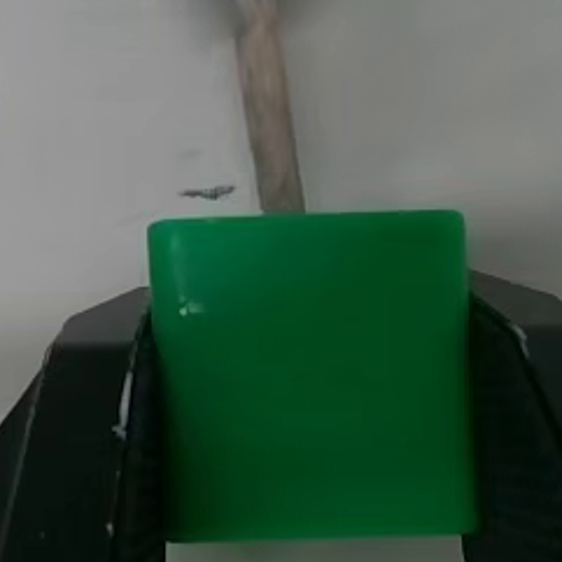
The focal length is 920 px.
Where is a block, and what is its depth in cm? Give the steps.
Location: (311, 369)
Edge pixels: (307, 215), (318, 539)
Span in pixels = sqrt((318 - 307)^2 + (539 - 215)^2) = 324 px
Real span: about 2.8 cm
Distance from the camera = focal length * real span / span in pixels = 920 * 2.8 / 324 = 8.0 cm
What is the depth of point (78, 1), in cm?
11.5
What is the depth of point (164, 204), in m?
0.110
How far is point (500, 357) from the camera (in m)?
0.076
